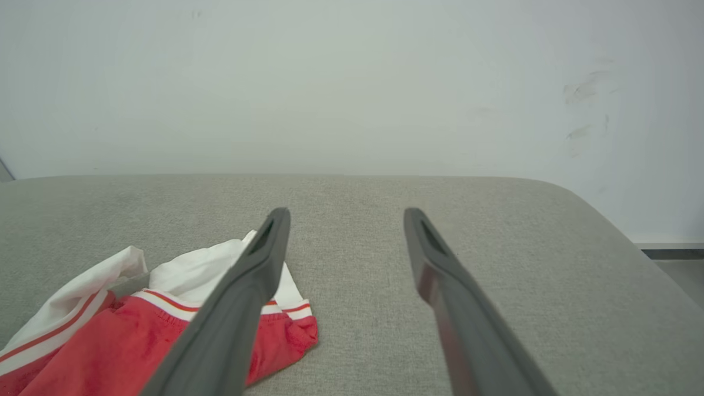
What's the range from the camera to the surface at (353, 117), in cm? No need to be exact. Leave out the unit.
Answer: 59
Guess how far the surface at (78, 389) is from the lens. Measure in cm. No need to be exact. Leave out the unit.
Answer: 17
how far is the surface at (78, 389) from the surface at (646, 155) in real life
Measure in cm. No need to be exact. Leave out the unit.
Answer: 96
Could you tell me how far apart the garment near (86, 349) and the surface at (537, 57) really are, in cm? No need to be exact. Leave out the unit.
Answer: 73
Please verify whether the lens is less than 39cm from the garment near (86, 349). Reply YES or NO.
Answer: YES.
